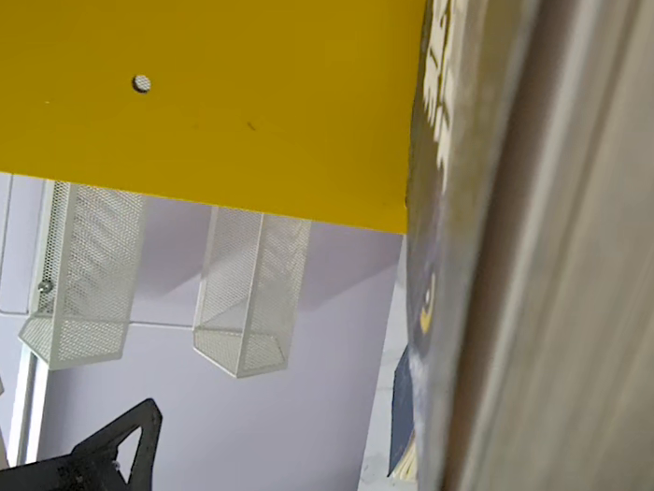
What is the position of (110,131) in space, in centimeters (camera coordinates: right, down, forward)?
(-7.0, -3.7, 23.5)

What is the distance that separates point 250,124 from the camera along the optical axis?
24.0 centimetres

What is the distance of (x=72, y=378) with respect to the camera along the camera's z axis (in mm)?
823

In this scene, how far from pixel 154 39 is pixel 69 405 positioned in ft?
2.256

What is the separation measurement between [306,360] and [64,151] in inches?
25.86

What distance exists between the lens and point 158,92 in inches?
9.18

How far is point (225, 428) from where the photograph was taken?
2.850ft

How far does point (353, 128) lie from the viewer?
246 millimetres

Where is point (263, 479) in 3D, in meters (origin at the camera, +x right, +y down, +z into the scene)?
(-0.074, 0.292, 0.891)

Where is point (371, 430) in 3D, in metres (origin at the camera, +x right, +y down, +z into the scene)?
(0.065, 0.228, 0.843)

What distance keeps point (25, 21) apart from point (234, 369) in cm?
52.0

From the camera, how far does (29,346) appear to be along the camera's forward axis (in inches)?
27.92

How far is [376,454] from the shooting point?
2.641 feet

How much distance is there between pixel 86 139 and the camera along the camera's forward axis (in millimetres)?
235

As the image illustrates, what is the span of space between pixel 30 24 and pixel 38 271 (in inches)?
22.75

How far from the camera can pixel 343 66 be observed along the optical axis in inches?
9.41

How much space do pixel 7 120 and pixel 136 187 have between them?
0.042 metres

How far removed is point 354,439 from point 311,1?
0.749m
